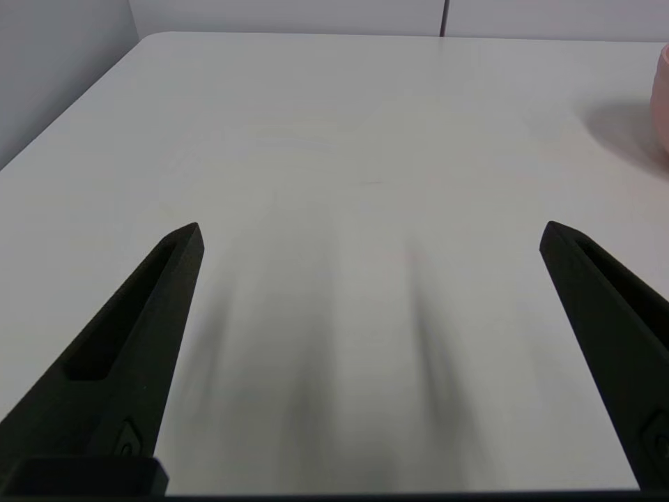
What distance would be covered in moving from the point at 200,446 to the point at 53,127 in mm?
330

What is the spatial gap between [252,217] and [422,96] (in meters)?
0.233

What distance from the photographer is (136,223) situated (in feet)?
0.927

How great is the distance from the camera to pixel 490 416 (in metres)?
0.183

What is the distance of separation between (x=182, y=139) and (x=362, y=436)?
282 millimetres

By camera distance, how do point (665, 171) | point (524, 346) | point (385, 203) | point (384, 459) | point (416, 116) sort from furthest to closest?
point (416, 116) > point (665, 171) > point (385, 203) > point (524, 346) > point (384, 459)

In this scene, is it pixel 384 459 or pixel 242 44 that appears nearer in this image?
pixel 384 459

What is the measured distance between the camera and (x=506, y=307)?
229mm

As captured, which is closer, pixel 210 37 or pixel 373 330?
pixel 373 330

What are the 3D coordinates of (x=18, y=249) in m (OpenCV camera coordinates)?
(-0.184, -0.001, 0.265)

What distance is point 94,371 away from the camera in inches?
3.09

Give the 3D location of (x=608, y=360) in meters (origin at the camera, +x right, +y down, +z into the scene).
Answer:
(0.056, 0.022, 0.089)

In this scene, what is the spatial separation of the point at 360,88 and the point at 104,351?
408 mm

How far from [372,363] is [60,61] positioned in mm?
412

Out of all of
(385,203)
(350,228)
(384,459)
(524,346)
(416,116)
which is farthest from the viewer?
(416,116)

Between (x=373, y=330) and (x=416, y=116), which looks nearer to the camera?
(x=373, y=330)

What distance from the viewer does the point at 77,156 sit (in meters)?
0.346

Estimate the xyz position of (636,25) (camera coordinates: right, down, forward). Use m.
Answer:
(0.383, -0.286, 0.559)

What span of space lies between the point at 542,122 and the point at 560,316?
0.230 m

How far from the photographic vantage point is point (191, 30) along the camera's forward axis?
588 millimetres

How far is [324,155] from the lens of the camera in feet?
1.132

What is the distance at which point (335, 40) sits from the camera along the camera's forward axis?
0.559 meters

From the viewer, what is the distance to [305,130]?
1.239 feet
